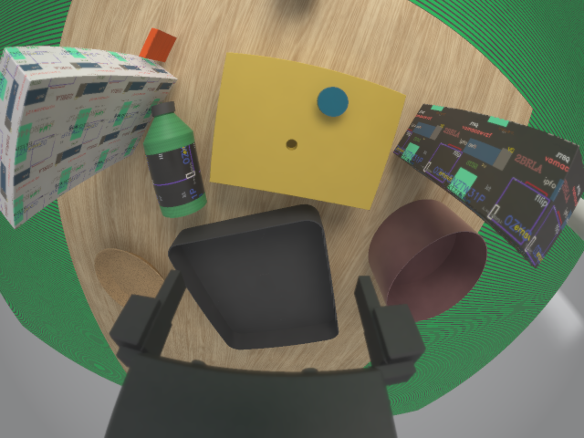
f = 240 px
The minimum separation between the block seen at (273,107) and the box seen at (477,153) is 3.0 cm.
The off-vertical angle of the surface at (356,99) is 90 deg.
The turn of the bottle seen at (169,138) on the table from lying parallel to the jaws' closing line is 85 deg.
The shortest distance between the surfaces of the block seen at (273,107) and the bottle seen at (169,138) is 1.8 cm.
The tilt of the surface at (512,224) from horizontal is 90 deg.
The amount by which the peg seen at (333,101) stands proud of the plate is 0.8 cm.
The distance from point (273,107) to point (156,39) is 16.6 cm.
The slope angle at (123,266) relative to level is 0 deg.
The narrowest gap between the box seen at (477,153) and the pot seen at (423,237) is 5.0 cm.
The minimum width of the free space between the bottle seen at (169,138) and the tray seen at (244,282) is 4.5 cm.
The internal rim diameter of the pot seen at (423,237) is 18.3 cm.
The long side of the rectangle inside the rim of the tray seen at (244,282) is 28.9 cm.
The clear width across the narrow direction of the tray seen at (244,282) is 23.5 cm.
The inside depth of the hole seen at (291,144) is 1.4 cm.
